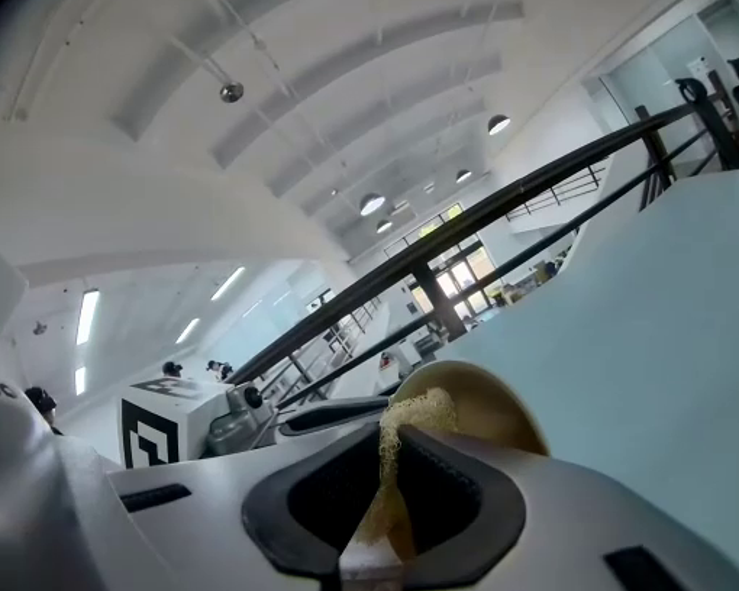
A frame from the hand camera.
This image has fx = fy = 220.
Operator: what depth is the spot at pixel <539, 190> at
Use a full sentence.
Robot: From the lens, the spot at pixel <539, 190> is about 59.2 cm away.
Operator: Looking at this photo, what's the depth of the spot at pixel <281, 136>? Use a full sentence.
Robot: Looking through the camera, the spot at pixel <281, 136> is about 313.0 cm away.
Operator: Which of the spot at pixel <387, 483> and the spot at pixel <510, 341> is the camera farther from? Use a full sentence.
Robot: Ranking the spot at pixel <387, 483> and the spot at pixel <510, 341> by depth, the farther comes out as the spot at pixel <510, 341>.
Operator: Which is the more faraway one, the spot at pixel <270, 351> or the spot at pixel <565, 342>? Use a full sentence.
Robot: Comparing the spot at pixel <565, 342> and the spot at pixel <270, 351>, the more distant object is the spot at pixel <270, 351>.
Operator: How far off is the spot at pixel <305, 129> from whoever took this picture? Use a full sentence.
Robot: From the lens, the spot at pixel <305, 129> is about 326.2 cm away.
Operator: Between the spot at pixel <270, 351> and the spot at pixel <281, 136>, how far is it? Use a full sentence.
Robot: The distance separating the spot at pixel <281, 136> and the spot at pixel <270, 351> is roughly 380.1 cm.
